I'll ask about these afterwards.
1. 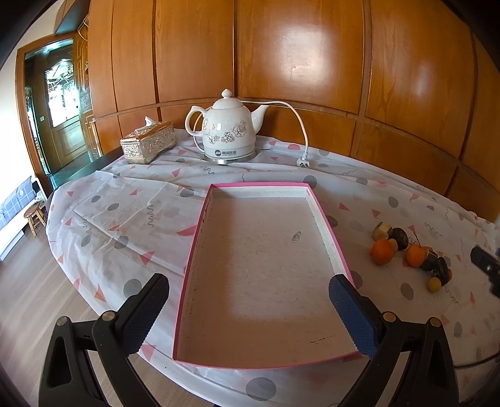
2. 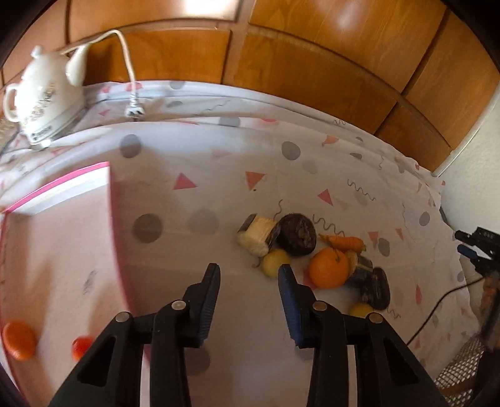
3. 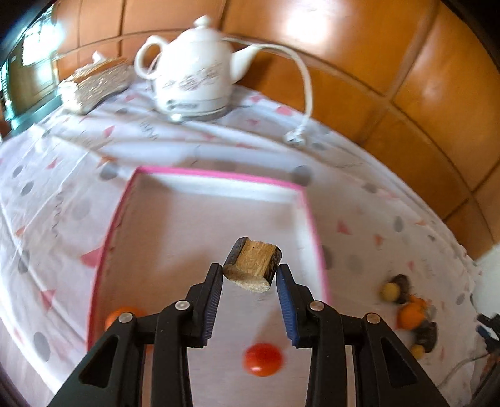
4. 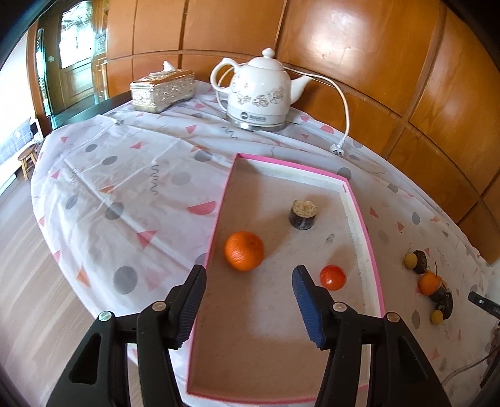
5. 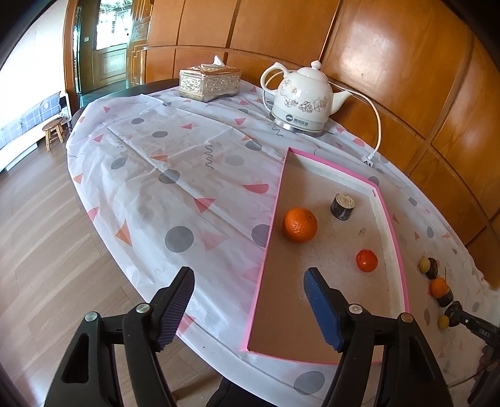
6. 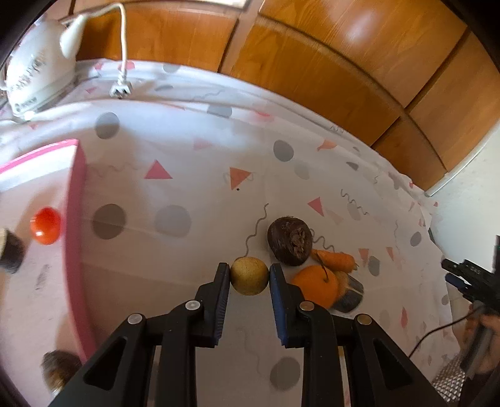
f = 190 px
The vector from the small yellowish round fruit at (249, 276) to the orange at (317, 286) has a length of 6.3 cm.
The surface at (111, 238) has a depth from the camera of 11.8 cm.
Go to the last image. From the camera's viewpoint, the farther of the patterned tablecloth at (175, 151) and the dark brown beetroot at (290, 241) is the patterned tablecloth.
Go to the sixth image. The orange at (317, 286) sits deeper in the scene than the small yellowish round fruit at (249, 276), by 2.8 cm.
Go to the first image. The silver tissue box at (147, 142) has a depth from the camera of 50.8 cm.
